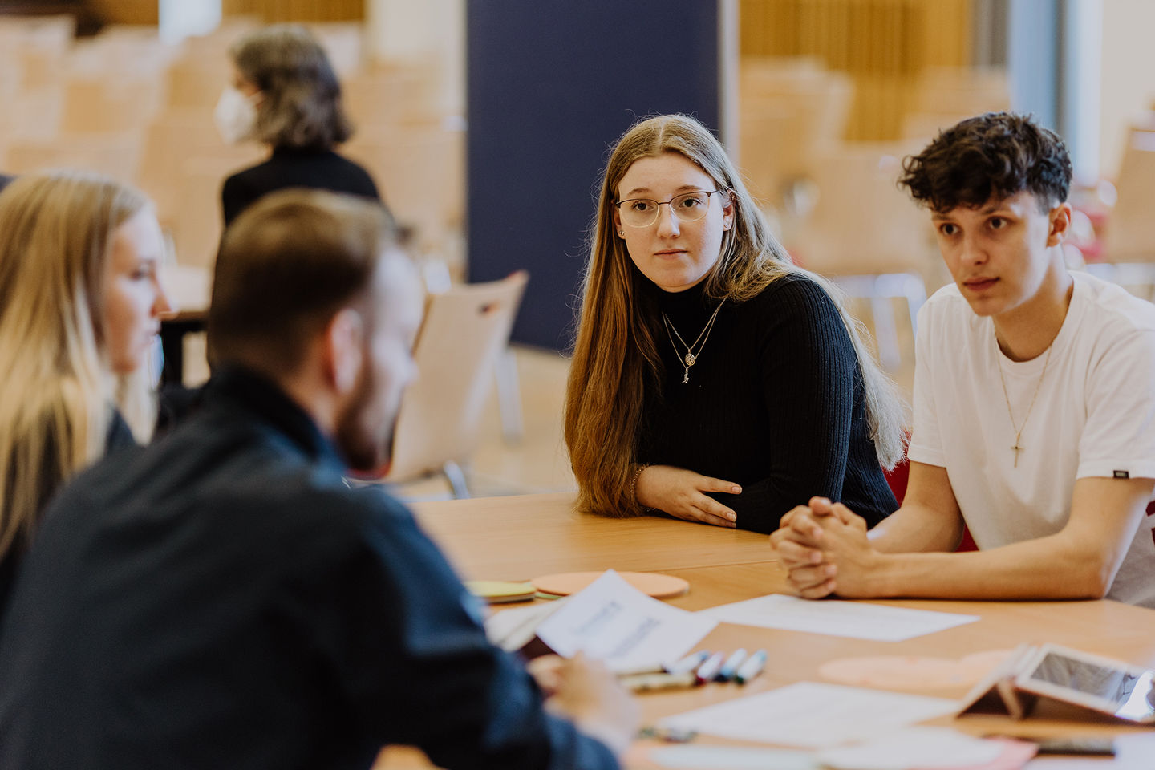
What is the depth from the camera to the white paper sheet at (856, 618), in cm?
339.7
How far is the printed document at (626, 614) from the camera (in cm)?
333.1
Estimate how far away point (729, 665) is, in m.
3.237
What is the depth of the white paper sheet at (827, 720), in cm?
313.8
